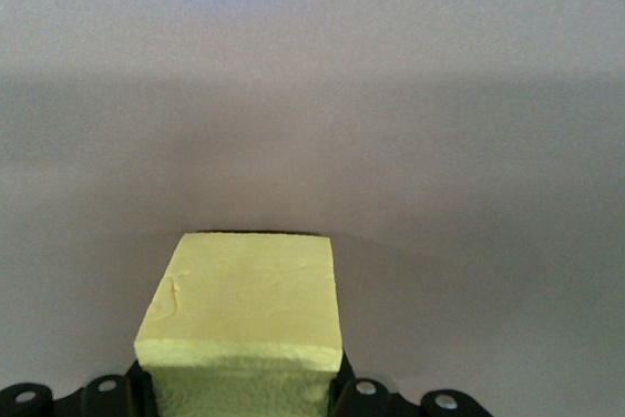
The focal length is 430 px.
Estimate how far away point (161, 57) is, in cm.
14.8
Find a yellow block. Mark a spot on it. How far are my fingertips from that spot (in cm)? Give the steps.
Where the fingertips would meet: pixel (248, 361), depth: about 16.4 cm
Yellow block: pixel (238, 343), depth: about 11.3 cm
Ahead = object depth - fingertip depth = 11.3 - 16.4 = -5.1 cm
Right of the fingertips: about 0.1 cm
Down from the fingertips: about -2.4 cm
Total distance = sqrt(ahead^2 + right^2 + down^2) = sqrt((-5.1)^2 + 0.1^2 + (-2.4)^2) = 5.6 cm
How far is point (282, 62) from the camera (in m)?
0.149
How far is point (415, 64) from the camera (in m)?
0.150
